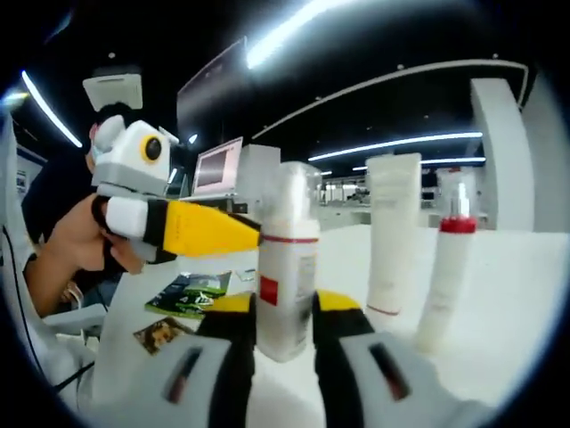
### Tell me the distance between the camera and the brown sachet at x=161, y=332.
roughly 0.150 m

### So how far away from us is the point at x=411, y=213 in this picture?
roughly 0.137 m

### Does the point at x=406, y=118 sit beyond the 2 m mark from the camera?
yes

### Can you tell how far the white tube at x=392, y=236 is from the camera?
roughly 0.149 m

